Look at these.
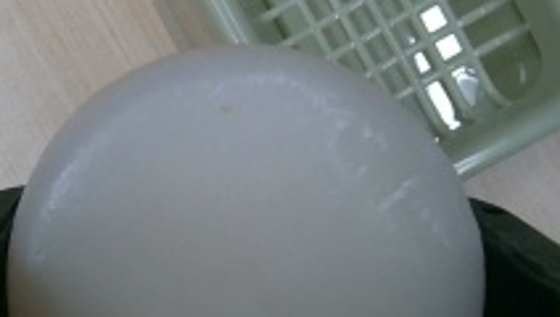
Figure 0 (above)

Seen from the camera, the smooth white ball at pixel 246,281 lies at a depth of 72mm.
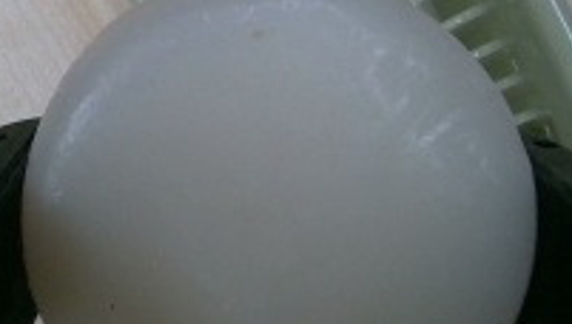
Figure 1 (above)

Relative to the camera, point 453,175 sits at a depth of 76mm.
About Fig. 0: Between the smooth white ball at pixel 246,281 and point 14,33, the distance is 145mm.
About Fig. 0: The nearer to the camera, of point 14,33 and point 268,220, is point 268,220.
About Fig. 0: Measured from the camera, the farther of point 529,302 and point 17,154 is point 17,154.
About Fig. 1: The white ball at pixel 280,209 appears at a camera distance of 74mm.
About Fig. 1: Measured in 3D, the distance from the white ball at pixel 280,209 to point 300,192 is 3mm.
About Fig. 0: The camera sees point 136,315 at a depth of 71mm.
